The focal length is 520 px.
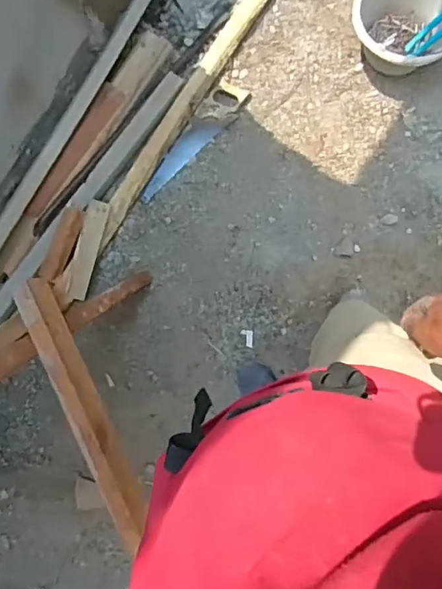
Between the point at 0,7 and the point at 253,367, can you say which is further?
the point at 253,367

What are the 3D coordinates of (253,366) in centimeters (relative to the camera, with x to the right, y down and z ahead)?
(8.8, 18.8, 137.3)

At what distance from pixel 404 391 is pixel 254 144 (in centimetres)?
105.1

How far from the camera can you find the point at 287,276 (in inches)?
54.29

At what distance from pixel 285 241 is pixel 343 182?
0.228m

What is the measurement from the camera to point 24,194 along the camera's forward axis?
136.9 cm

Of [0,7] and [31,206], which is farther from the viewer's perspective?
[31,206]

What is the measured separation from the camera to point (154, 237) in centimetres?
141.6

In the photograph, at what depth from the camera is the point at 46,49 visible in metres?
1.165

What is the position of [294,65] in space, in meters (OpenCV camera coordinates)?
(0.208, -0.647, 1.441)

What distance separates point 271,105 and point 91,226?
0.600 m

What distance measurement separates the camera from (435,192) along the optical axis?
1.379 m

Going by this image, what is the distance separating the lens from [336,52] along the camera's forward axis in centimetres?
143.8

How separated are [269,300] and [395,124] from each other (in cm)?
58.8

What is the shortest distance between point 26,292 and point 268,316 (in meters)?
0.679

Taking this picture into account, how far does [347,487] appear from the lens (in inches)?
11.68

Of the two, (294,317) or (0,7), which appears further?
(294,317)

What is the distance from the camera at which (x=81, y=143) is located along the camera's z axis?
1.389 meters

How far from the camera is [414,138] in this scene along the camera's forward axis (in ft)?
4.538

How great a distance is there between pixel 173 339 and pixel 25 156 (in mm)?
611

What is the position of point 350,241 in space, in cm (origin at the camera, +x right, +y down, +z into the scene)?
(34.4, -14.2, 136.3)
